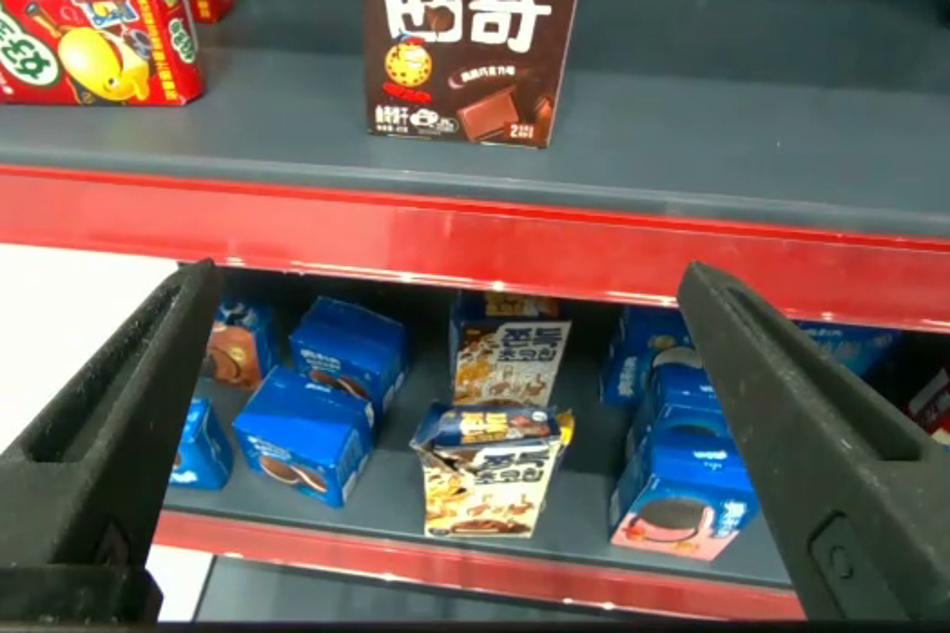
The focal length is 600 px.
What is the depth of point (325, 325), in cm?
61.5
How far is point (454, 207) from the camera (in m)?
0.257
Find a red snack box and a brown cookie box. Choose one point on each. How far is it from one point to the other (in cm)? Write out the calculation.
Red snack box: at (42, 33), depth ≈ 27.8 cm
Brown cookie box: at (470, 53), depth ≈ 25.3 cm
Difference in the image plane ≈ 20.1 cm
Depth difference = 27.8 - 25.3 = 2.5 cm
Distance = √(difference in the image plane² + depth difference²) = √(20.1² + 2.5²) = 20.3 cm
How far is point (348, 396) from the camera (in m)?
0.555
